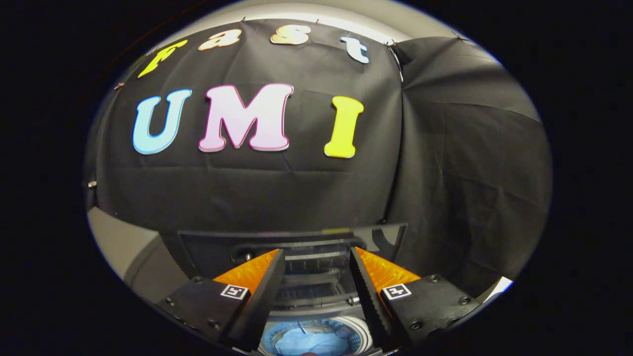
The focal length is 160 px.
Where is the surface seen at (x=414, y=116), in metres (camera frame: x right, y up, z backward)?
(0.477, 0.392, -0.647)

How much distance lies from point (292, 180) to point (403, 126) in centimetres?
64.5

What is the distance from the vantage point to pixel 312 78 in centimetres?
55.9

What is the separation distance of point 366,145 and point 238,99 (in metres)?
0.604

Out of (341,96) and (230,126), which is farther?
(341,96)

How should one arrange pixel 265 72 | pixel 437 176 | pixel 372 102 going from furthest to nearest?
pixel 372 102 → pixel 437 176 → pixel 265 72

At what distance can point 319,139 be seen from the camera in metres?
0.640

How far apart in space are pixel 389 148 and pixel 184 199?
3.255ft

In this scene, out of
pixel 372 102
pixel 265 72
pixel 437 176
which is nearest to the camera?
pixel 265 72

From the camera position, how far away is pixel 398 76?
0.678 m

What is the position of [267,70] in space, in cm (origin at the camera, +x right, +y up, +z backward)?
(-22.0, 54.8, -48.5)

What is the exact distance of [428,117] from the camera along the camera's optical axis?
0.583 m

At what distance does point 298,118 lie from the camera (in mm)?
590

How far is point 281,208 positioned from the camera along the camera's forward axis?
0.660m

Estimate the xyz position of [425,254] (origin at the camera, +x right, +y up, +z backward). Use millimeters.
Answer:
(523, -396, -605)

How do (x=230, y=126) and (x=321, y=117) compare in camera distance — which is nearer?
(x=230, y=126)

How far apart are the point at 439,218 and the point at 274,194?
73.7cm

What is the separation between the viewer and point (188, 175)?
485 mm

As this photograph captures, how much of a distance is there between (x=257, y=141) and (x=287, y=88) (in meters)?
0.281

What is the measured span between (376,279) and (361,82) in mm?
864

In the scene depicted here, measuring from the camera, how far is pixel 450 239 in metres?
0.501

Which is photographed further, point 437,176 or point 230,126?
point 437,176

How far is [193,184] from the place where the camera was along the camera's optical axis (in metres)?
0.502
